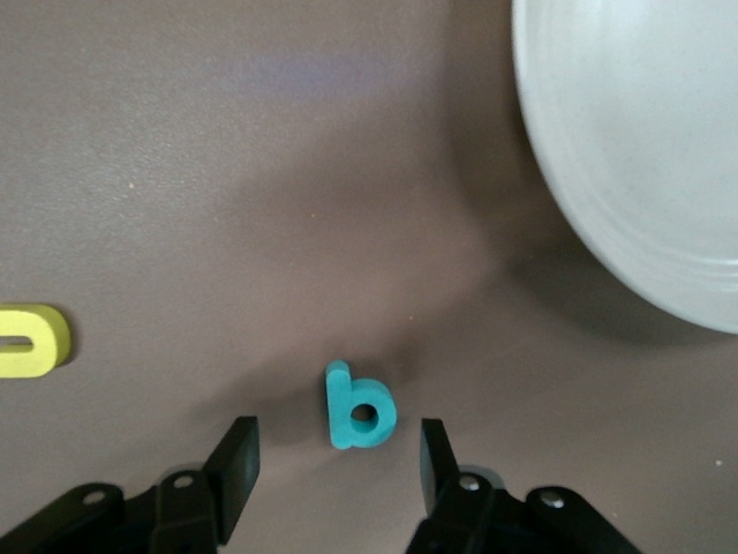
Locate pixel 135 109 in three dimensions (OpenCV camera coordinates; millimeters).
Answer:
(-74, -53, 138)

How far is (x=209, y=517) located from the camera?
9.7 cm

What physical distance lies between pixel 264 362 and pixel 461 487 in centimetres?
8.1

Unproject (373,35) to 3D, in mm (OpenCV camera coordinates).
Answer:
(0, -76, 139)

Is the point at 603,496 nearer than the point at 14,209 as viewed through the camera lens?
No

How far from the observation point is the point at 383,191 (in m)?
0.150

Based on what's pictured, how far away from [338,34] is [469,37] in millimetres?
42

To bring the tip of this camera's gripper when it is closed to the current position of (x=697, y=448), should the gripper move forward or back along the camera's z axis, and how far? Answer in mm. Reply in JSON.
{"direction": "forward", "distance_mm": 22}

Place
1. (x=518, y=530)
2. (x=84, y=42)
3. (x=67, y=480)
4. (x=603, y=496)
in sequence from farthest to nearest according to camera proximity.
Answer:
1. (x=603, y=496)
2. (x=67, y=480)
3. (x=84, y=42)
4. (x=518, y=530)

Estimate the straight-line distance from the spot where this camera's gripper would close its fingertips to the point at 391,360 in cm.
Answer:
3.5

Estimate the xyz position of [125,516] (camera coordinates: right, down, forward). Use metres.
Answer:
(-0.060, 0.058, 0.107)

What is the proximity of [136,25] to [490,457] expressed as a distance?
0.638ft

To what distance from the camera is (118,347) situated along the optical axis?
0.154m

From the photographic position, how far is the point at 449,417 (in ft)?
0.564

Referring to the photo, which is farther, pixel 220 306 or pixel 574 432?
pixel 574 432

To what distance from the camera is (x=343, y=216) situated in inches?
5.94

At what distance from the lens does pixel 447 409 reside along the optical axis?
0.561ft

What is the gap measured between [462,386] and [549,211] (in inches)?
2.80

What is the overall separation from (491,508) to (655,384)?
0.111 metres

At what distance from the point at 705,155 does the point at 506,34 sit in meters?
0.079

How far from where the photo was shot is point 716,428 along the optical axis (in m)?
0.184

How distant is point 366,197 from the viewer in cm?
15.0

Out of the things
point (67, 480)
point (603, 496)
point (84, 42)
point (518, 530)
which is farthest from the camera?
point (603, 496)

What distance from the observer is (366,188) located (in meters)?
0.149

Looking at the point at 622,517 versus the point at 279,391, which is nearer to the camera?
the point at 279,391

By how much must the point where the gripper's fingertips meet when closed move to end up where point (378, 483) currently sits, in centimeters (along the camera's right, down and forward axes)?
(1.4, 2.1, 1.2)

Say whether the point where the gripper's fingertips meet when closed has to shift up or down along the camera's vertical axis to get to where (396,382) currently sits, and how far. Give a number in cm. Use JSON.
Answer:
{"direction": "up", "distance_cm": 2.1}
